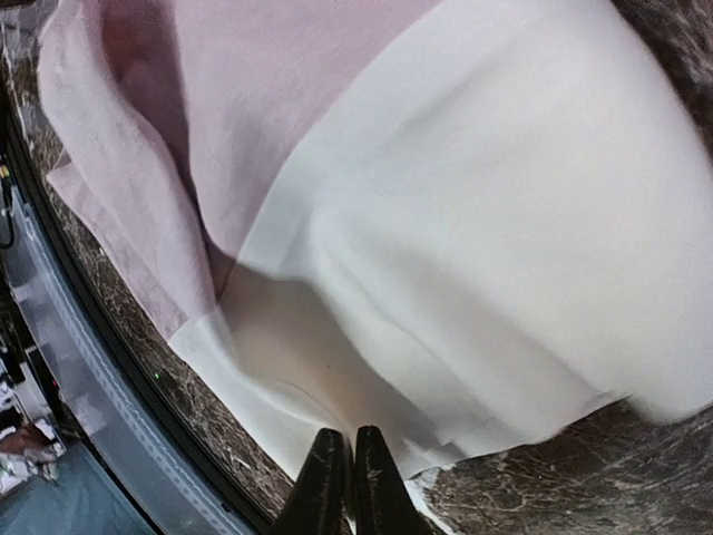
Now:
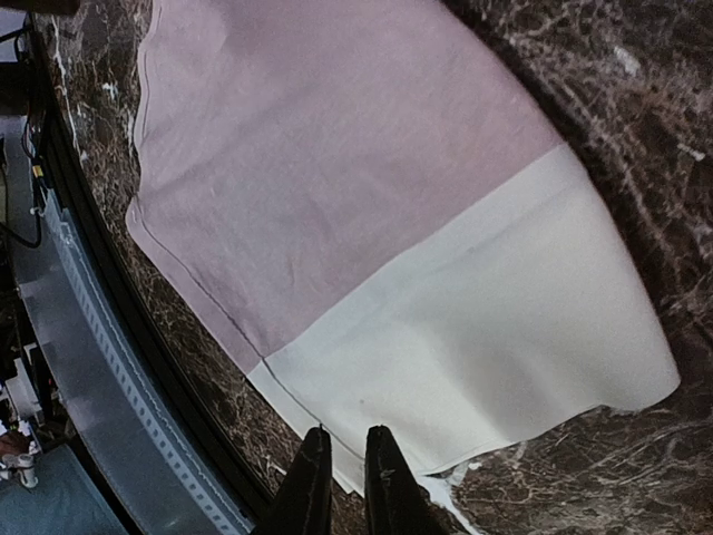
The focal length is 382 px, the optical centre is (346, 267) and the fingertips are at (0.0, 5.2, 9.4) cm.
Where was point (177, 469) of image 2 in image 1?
[160, 463]
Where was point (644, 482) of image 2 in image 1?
[678, 485]
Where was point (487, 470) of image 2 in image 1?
[464, 472]
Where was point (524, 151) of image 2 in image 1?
out of view
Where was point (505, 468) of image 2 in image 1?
[487, 470]
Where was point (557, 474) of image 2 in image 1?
[558, 477]
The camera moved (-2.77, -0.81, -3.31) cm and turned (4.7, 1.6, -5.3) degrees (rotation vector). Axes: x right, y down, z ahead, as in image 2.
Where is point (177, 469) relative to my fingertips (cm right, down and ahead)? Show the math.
Match in image 1: (160, 463)
Lens distortion: too large to triangulate
Depth ~ 27.0 cm
Right of the camera ~ -14.2 cm
Down from the camera ~ 17.1 cm
From the fingertips = (right, down, depth) - fingertips = (-14.2, 17.1, 27.0) - (0.0, 5.2, 9.4) = (-14.2, 11.9, 17.6) cm
Would the fingertips close on that exact spot? no
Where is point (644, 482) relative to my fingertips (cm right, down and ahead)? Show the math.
Match in image 1: (678, 485)
Lens distortion: large, but it mostly cancels out here
Without the rotation = (678, 485) rotated by (-4.7, -1.6, 5.3) degrees = (654, 554)
Disparity in y = 554 - 482 = 72 px
Pixels from centre = 554 - 267 = 287 px
Depth = (focal length * move down - pixels from centre * move ahead) / disparity = (382 * (-0.81) - 287 * (-3.31)) / 72 = (-309.42 - (-949.97)) / 72 = 640.55 / 72 = 8.9 cm
Right of the camera ~ 10.3 cm
Down from the camera ~ 7.4 cm
From the fingertips = (right, down, depth) - fingertips = (10.3, 7.4, 8.9) - (0.0, 5.2, 9.4) = (10.3, 2.2, -0.5) cm
Would the fingertips close on that exact spot? no
